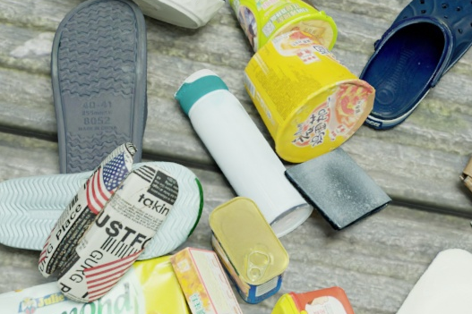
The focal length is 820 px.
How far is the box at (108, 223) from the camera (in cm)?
84.2
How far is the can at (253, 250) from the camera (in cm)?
92.4
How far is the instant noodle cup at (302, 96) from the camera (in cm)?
100.1
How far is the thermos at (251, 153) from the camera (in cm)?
99.0
